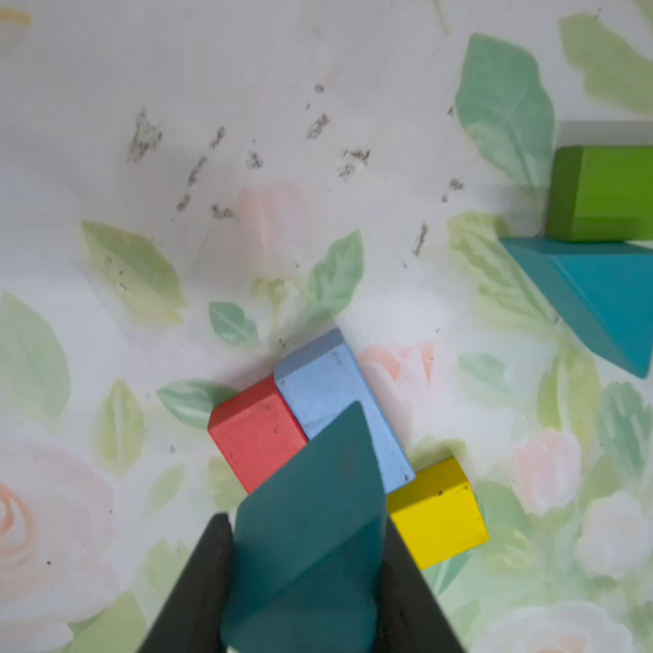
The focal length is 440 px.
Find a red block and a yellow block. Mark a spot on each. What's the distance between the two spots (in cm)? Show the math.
Red block: at (255, 428), depth ≈ 15.7 cm
Yellow block: at (436, 514), depth ≈ 17.0 cm
Gap in the image plane ≈ 7.8 cm
Depth gap = 17.0 - 15.7 = 1.3 cm
Distance = √(gap in the image plane² + depth gap²) = √(7.8² + 1.3²) = 7.9 cm
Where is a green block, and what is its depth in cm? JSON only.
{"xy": [625, 194], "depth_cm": 14.4}
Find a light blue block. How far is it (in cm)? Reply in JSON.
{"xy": [319, 377], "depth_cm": 15.4}
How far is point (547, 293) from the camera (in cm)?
15.9
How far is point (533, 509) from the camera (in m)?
0.189
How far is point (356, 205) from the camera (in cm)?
15.5
